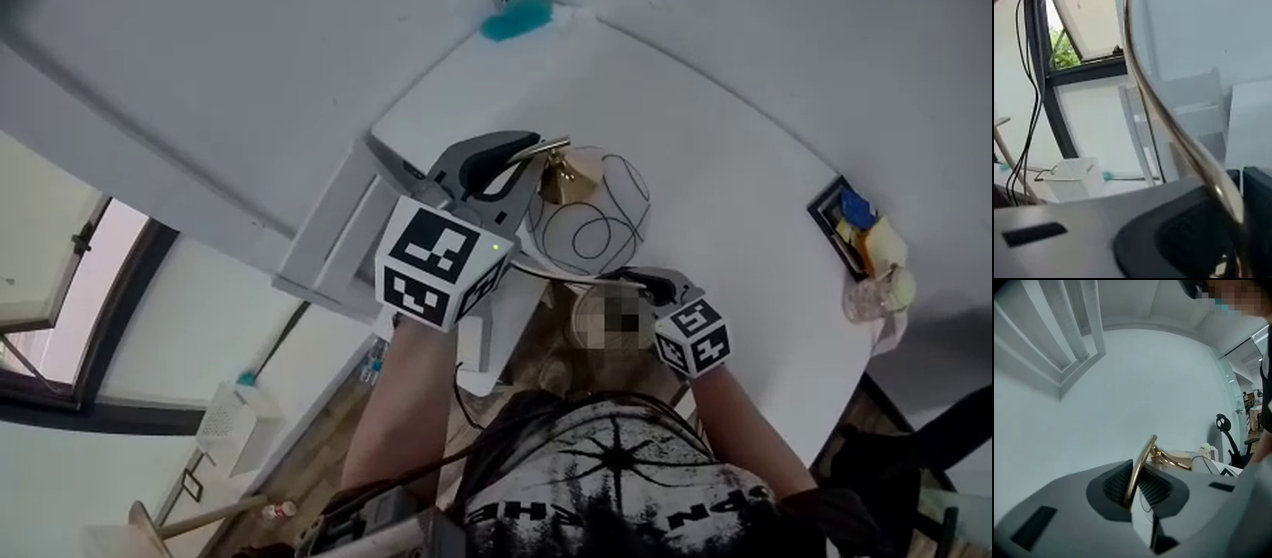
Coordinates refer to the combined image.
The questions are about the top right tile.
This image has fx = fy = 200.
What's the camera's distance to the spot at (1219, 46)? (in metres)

~0.63 metres

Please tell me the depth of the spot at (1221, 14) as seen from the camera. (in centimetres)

~57 centimetres

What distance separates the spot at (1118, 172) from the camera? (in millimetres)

~1628 millimetres

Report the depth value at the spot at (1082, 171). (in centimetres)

~148 centimetres

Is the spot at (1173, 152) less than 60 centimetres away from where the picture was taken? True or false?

false

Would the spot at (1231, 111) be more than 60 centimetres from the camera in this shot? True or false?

false

